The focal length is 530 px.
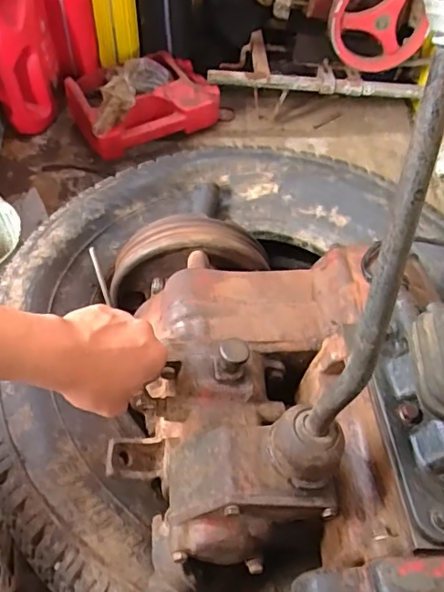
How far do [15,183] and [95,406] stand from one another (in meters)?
0.743

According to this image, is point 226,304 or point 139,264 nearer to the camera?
point 226,304

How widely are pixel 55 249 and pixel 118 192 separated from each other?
14.0 cm

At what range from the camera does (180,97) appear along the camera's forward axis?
0.997 m

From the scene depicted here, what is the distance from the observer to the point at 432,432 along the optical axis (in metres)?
0.418

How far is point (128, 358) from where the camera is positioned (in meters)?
0.441

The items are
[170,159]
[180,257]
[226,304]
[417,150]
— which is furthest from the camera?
[170,159]

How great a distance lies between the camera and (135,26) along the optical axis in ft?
3.588

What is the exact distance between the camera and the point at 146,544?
540mm

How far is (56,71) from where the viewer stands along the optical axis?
1105 mm

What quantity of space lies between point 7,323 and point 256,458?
0.731ft

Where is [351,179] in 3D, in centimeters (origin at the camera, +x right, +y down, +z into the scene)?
(18.9, -17.0, 76.8)

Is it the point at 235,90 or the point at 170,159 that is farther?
the point at 235,90

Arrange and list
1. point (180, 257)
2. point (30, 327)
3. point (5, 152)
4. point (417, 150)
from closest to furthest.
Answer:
point (417, 150)
point (30, 327)
point (180, 257)
point (5, 152)

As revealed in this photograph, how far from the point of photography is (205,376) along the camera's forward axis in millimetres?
525

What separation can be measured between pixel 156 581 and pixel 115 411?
16.0 cm

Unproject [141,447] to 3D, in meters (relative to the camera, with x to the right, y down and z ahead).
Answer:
(-0.086, 0.162, 0.570)

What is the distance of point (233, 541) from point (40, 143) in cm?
92.1

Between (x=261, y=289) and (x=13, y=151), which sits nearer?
(x=261, y=289)

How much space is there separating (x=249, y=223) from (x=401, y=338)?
36.4 cm

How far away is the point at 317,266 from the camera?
61.1cm

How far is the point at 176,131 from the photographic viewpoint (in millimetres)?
1059

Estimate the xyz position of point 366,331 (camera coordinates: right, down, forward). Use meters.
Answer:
(0.088, 0.022, 0.325)
